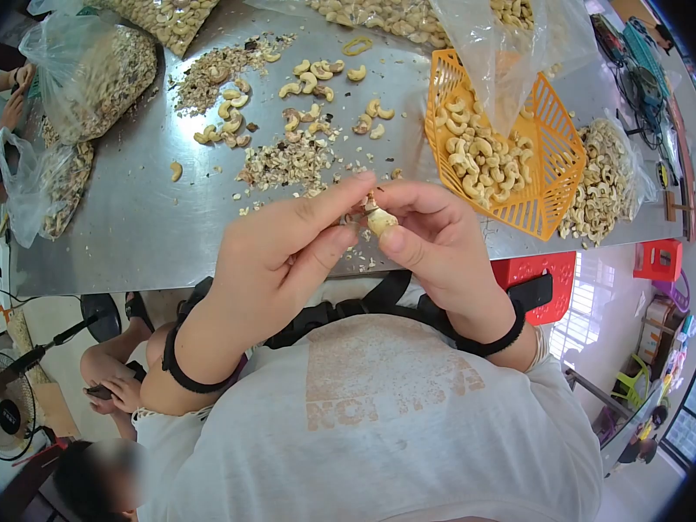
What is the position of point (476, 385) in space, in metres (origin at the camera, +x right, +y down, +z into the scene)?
(0.084, 0.080, 0.144)

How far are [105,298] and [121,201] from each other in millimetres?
1073

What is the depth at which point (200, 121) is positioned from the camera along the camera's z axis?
264 mm

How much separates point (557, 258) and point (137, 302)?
1566mm

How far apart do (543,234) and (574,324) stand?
882.0 cm

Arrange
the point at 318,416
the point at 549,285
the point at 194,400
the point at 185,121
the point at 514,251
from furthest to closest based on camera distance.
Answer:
the point at 549,285
the point at 514,251
the point at 185,121
the point at 194,400
the point at 318,416

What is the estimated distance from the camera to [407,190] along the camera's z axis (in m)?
0.149

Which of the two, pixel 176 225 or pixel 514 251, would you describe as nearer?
pixel 176 225

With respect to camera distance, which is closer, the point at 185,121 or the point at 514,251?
the point at 185,121

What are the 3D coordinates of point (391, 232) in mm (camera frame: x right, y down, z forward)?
(22, -14, 133)

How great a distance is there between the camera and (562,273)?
580 millimetres

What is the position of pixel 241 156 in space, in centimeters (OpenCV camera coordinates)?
(-12.2, -12.2, 27.6)

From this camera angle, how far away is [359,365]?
0.590 ft

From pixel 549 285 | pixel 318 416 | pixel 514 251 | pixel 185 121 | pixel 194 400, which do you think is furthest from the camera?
pixel 549 285

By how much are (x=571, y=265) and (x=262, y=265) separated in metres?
0.832

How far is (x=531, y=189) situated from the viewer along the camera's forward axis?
0.992 ft

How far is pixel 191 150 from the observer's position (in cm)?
26.9

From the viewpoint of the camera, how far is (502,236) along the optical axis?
31.4 centimetres

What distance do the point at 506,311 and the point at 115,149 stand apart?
0.514 meters

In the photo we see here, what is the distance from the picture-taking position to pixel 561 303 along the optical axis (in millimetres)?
597

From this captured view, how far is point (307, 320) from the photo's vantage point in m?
0.271

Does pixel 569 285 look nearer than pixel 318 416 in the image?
No

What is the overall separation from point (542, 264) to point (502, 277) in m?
0.146
